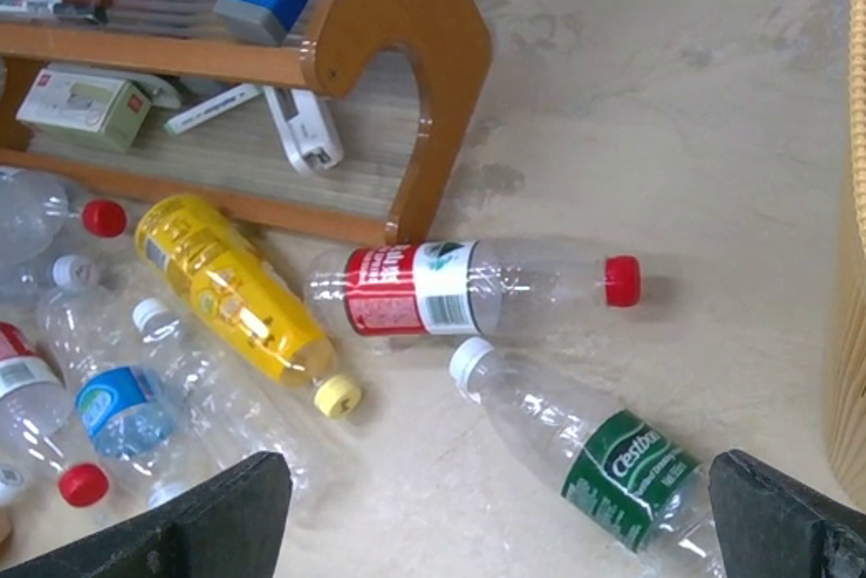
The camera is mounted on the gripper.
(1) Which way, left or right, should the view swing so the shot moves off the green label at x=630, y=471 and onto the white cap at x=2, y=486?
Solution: Left.
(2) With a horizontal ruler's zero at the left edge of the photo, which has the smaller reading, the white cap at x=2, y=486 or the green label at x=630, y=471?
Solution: The white cap.
